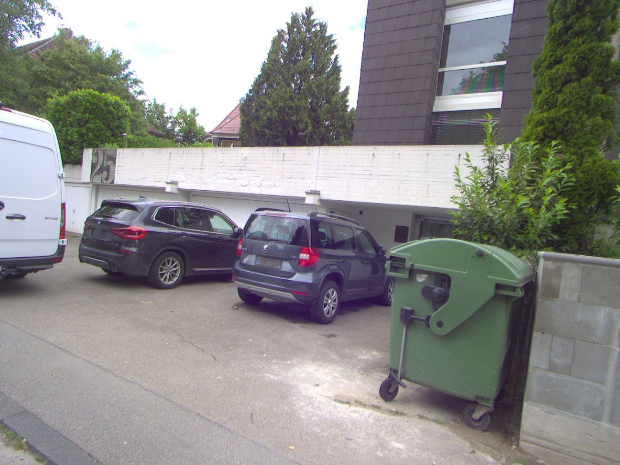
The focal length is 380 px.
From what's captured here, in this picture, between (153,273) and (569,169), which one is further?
(153,273)

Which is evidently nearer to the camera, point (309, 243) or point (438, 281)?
point (438, 281)

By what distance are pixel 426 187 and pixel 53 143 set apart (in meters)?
7.14

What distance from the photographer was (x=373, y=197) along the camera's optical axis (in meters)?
9.22

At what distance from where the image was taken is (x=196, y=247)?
25.2 feet

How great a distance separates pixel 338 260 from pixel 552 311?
357cm

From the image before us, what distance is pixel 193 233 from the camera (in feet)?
25.1

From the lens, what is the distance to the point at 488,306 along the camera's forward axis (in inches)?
114

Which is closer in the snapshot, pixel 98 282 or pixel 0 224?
pixel 0 224

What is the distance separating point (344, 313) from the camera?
6.95m

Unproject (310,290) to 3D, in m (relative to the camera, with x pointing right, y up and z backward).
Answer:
(0.01, -0.81, -5.55)

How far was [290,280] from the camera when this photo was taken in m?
5.60

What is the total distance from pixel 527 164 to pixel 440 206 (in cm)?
387

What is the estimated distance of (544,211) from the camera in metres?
3.98

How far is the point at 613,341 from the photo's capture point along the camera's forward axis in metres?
2.58

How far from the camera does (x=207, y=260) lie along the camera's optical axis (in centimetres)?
796

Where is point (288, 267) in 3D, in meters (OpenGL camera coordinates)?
(-0.33, -0.50, -5.69)

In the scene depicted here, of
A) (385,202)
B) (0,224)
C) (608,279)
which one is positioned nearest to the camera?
(608,279)

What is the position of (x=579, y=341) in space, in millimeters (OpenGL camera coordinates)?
(1857, -725, -2670)

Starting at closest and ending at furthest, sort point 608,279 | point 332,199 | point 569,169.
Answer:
point 608,279
point 569,169
point 332,199

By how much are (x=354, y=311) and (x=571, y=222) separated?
12.6 feet

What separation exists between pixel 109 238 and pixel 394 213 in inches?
299

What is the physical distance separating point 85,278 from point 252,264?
12.1 feet
